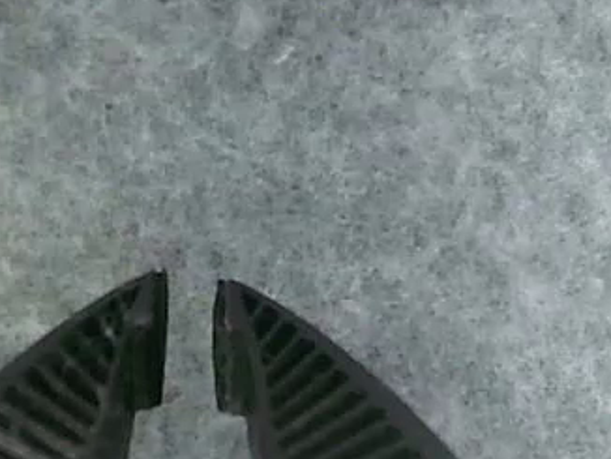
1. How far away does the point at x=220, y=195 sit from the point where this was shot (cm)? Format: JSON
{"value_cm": 14}
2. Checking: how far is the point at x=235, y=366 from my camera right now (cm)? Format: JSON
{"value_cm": 11}
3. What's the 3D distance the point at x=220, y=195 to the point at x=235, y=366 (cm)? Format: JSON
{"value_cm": 4}
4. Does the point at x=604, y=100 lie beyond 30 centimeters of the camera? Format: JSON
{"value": false}
